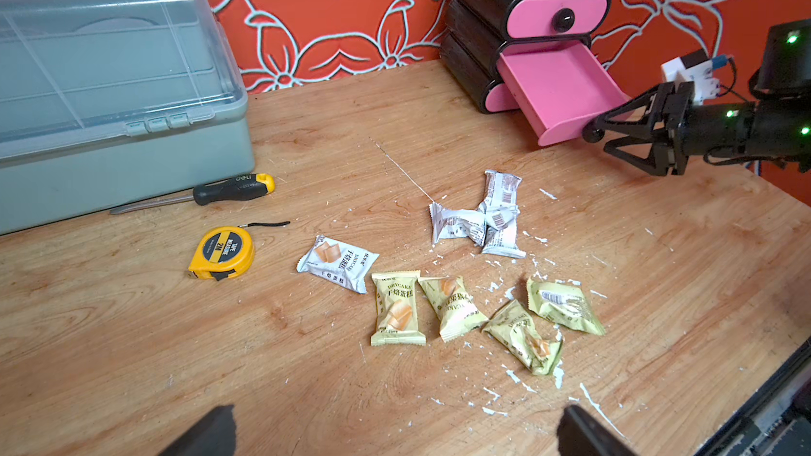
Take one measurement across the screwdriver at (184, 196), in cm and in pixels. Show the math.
Physical size ≈ 20.3 cm
Edges: (110, 209), (274, 182)
Size in the image = √((274 − 110)² + (209 − 182)²) = 166 px
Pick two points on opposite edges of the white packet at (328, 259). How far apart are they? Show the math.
Physical size ≈ 7.4 cm
Edges: (307, 252), (367, 272)
Size in the image = √((367 − 307)² + (272 − 252)²) = 63 px
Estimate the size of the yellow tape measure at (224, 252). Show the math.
Physical size ≈ 6.2 cm
Edges: (196, 250), (254, 256)
Size in the image = √((254 − 196)² + (256 − 250)²) = 58 px
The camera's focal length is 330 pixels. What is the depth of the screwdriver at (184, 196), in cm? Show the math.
Distance = focal length × physical size / size in the image = 330 × 20.3 / 166 = 40.4 cm
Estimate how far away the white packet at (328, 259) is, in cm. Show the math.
Distance = focal length × physical size / size in the image = 330 × 7.4 / 63 = 38.8 cm
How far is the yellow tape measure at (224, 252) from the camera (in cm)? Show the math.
Distance = focal length × physical size / size in the image = 330 × 6.2 / 58 = 35.3 cm
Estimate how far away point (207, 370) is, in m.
0.30
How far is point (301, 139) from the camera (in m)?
0.51
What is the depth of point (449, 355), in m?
0.33
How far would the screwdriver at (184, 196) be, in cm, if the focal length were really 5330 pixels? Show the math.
Distance = focal length × physical size / size in the image = 5330 × 20.3 / 166 = 651.8 cm
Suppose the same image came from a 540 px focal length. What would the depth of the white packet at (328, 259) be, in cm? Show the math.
Distance = focal length × physical size / size in the image = 540 × 7.4 / 63 = 63.4 cm
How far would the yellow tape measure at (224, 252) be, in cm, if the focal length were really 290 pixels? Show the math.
Distance = focal length × physical size / size in the image = 290 × 6.2 / 58 = 31.0 cm
